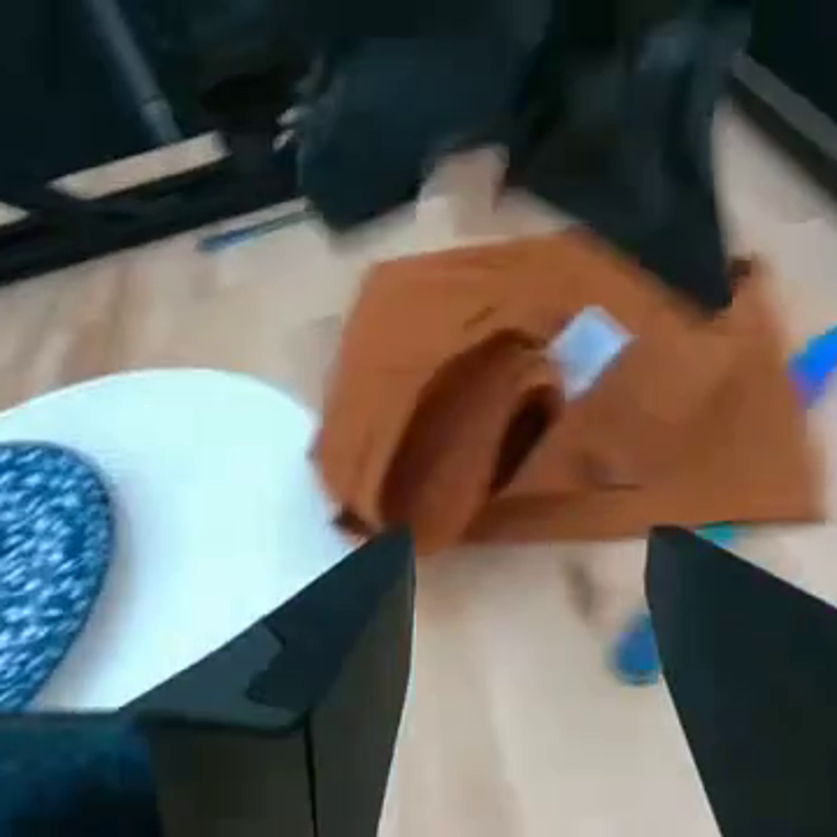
What's the horizontal direction, as seen in this image, that the white tag should be moved to line up with the gripper?
Answer:
left
Direction check: does moving the cloth at (461, 454) to the white tag mean going left or right in the image?
Answer:
right
